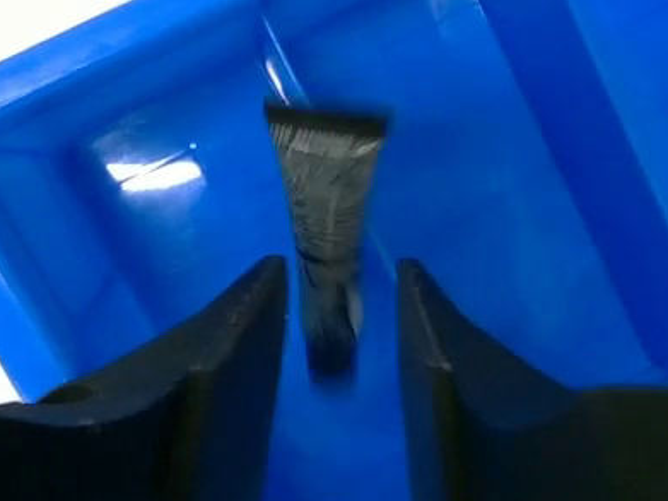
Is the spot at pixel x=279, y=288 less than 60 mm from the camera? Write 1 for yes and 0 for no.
0
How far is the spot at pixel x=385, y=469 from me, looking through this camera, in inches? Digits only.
10.2
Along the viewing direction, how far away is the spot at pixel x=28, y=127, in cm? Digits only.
17.2
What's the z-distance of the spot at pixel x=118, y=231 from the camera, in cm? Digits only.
23.5
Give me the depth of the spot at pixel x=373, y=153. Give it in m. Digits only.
0.118
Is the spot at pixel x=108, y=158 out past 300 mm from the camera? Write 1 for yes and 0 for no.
0
